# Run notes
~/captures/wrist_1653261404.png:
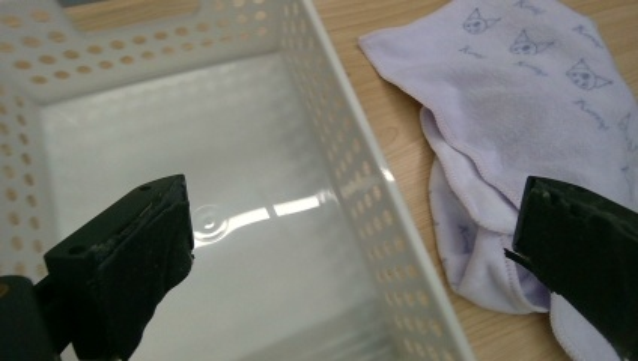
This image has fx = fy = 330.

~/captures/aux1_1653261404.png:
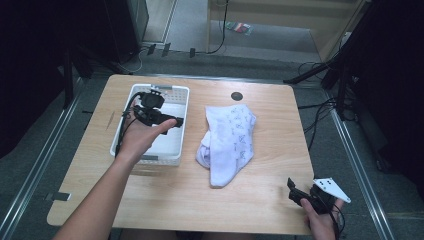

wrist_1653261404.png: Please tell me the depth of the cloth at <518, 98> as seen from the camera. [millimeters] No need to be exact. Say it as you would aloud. two hundred thirty-eight millimetres
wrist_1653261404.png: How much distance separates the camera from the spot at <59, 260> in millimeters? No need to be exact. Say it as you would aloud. fifty-four millimetres
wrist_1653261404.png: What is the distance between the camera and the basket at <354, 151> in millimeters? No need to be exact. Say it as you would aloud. one hundred ninety-eight millimetres
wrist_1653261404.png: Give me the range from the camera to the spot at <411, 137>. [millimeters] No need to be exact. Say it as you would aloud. two hundred seventy-five millimetres
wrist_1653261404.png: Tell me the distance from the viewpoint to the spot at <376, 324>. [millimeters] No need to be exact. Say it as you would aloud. two hundred twenty-four millimetres
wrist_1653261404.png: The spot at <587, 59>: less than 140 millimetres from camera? nope
